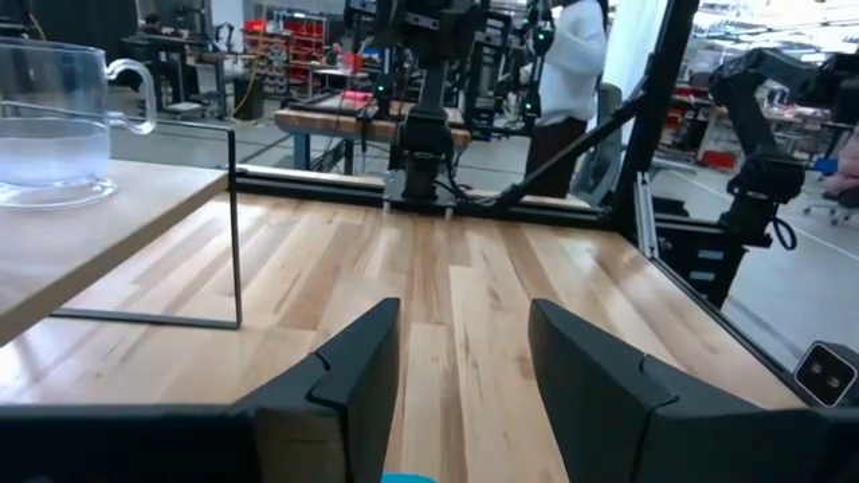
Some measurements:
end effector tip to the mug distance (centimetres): 27.2
